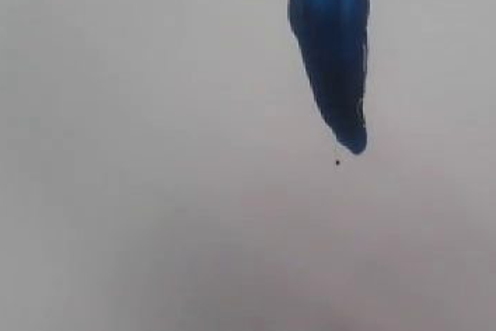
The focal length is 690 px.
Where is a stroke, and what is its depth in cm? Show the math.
Location: (332, 30)
Edge pixels: (299, 45), (367, 45)
Span in pixels = 367 - 299 = 68 px
Actual span ≈ 1.7 cm
Distance = focal length · actual span / span in pixels = 690 · 1.7 / 68 = 17.2 cm
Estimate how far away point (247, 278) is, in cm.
14.0
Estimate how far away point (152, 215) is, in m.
0.14
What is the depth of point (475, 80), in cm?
16.8
